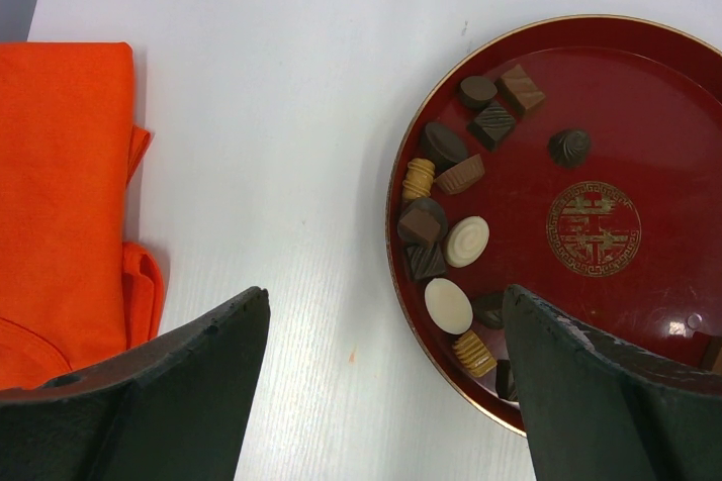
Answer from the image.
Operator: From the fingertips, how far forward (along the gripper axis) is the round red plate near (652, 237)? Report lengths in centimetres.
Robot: approximately 12.0 centimetres
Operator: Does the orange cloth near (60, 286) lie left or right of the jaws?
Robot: left
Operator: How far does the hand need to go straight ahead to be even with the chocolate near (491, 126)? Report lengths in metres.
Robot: approximately 0.178 metres
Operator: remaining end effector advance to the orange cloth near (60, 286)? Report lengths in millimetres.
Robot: approximately 81 millimetres
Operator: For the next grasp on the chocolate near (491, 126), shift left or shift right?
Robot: right
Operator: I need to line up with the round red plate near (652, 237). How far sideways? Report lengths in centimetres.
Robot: right: 19.4 centimetres
